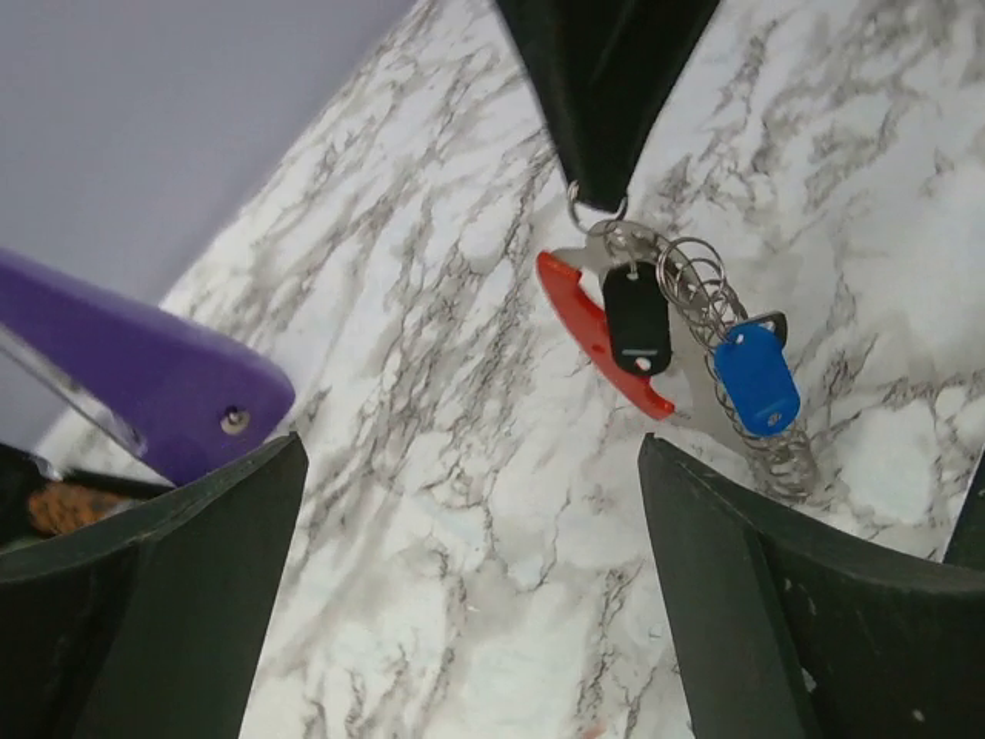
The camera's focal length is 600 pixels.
jaw tips to the black key at 634,300 forward along the tool axis (inches): 2.8
end effector lateral offset to the black key at 634,300 (inches): right 2.1
the blue-tagged key at 750,365 camera distance (inches): 8.1
